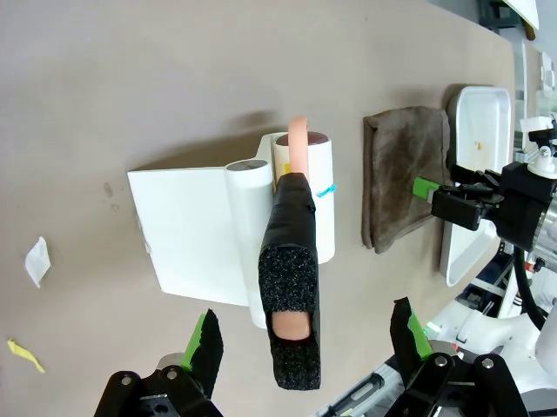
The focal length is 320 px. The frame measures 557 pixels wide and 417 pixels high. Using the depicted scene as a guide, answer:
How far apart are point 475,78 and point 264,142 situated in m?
0.468

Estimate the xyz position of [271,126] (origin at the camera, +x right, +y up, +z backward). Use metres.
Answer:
(-0.006, 0.075, -0.265)

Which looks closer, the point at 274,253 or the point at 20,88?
the point at 274,253

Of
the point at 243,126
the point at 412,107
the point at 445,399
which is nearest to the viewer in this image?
the point at 445,399

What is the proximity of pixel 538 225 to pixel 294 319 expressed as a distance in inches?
11.51

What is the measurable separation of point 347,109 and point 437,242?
12.67 inches

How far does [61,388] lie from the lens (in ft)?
0.683

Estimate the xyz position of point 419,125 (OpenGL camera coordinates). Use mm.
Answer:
(181, 113, -367)

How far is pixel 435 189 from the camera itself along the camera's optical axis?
13.15 inches

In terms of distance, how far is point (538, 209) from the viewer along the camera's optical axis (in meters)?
0.248

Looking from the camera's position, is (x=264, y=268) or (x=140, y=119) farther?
(x=140, y=119)

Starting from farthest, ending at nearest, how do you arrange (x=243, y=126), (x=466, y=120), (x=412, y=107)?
1. (x=466, y=120)
2. (x=412, y=107)
3. (x=243, y=126)

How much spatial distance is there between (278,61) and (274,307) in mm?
215

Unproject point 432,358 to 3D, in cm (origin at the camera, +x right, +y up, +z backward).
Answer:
(5.3, -5.0, -9.1)

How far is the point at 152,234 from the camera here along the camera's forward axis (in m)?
0.221

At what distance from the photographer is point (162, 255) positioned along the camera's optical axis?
0.226 metres

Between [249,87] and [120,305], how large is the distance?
0.208m

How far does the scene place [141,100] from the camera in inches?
7.88

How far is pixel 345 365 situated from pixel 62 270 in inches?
16.27

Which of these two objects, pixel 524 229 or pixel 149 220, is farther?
pixel 524 229

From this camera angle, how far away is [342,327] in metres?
0.405

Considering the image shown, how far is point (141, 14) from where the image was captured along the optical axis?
0.588 feet

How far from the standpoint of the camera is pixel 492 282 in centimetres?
178.7
